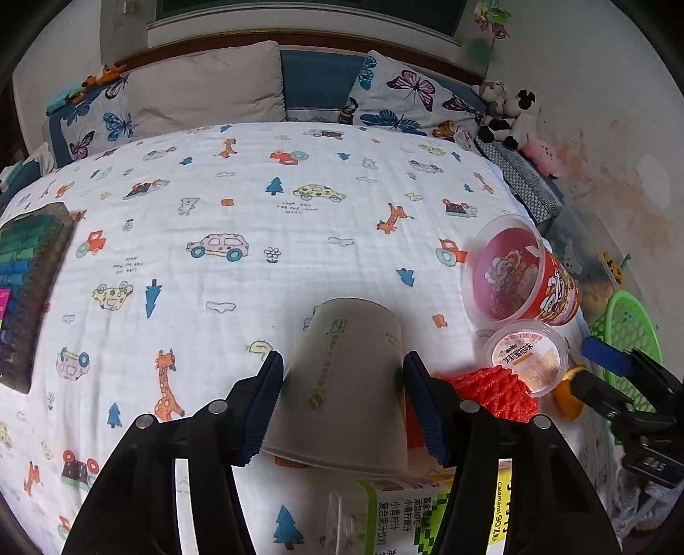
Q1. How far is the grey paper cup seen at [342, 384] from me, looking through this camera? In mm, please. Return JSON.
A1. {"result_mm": 101}

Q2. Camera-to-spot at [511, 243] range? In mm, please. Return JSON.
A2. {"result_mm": 184}

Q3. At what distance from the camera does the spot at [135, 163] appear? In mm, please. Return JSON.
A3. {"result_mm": 244}

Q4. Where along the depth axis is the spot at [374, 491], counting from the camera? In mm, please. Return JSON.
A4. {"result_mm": 95}

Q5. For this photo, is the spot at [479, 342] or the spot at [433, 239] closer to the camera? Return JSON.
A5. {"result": "spot at [479, 342]"}

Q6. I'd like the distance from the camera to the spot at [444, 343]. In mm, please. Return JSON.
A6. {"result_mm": 186}

